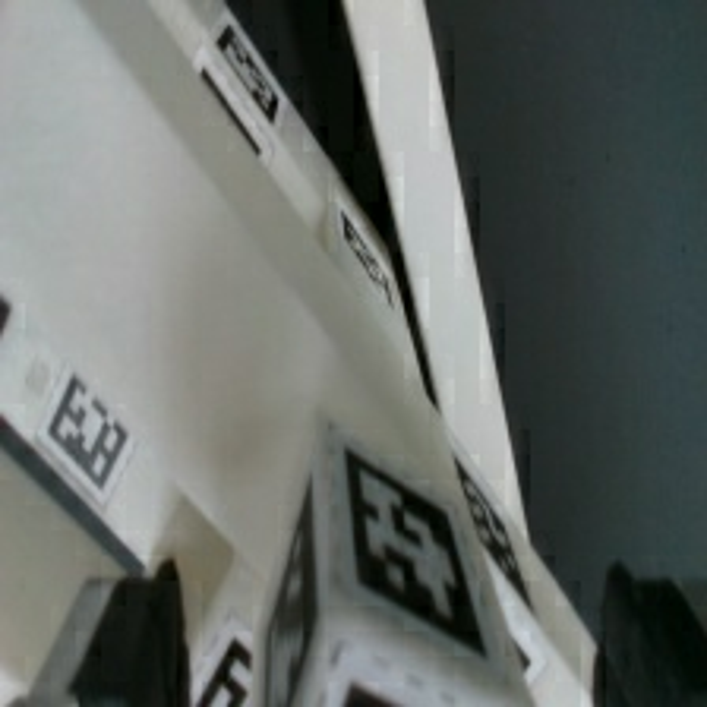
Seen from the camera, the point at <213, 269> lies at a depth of 8.5 centimetres.
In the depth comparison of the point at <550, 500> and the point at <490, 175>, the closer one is the point at <490, 175>.
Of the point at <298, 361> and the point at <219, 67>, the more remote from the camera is the point at <219, 67>.
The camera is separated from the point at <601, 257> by 19.9 centimetres.
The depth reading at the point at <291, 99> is 17.4 centimetres.
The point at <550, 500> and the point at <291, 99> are 14.7 centimetres apart.
